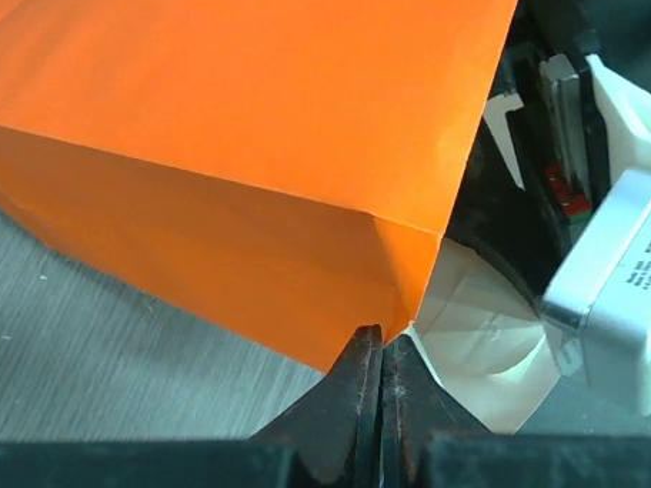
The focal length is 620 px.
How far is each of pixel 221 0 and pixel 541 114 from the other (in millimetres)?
95

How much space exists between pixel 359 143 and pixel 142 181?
0.203 ft

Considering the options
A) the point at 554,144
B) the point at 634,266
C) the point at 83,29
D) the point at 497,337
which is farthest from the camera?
the point at 497,337

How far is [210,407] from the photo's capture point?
1.199 ft

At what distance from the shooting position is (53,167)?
18.5 cm

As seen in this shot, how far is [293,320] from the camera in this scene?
0.564 ft

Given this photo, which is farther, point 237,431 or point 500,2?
point 237,431

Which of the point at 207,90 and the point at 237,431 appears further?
the point at 237,431

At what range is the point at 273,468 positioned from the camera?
0.036 meters

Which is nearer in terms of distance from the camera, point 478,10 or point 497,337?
point 478,10

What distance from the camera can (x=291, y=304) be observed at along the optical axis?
16.4 centimetres

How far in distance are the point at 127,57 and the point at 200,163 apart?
57 mm

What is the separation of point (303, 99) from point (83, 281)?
0.248 metres

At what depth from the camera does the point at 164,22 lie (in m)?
0.178

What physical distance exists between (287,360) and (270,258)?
0.249 m

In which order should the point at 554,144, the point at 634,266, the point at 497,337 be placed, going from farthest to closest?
the point at 497,337 → the point at 554,144 → the point at 634,266

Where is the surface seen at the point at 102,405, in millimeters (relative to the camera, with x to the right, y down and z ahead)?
(-119, 87, 341)

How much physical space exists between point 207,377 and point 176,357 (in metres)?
0.022

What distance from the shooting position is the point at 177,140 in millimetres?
146

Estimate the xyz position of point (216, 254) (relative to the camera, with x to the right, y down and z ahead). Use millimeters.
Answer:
(-28, 3, 168)

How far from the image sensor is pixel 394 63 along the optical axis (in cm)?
13.2

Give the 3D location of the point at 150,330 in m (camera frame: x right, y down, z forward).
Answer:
(-0.097, 0.049, 0.357)

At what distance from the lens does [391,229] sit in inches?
4.48
